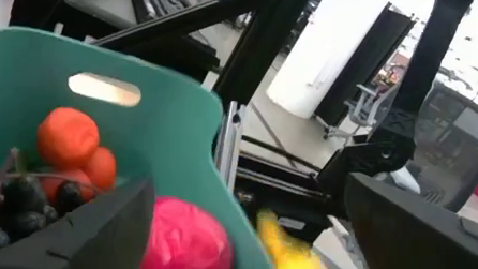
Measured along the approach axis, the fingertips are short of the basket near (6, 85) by 14 cm.
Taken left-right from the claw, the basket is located 16 cm to the left.
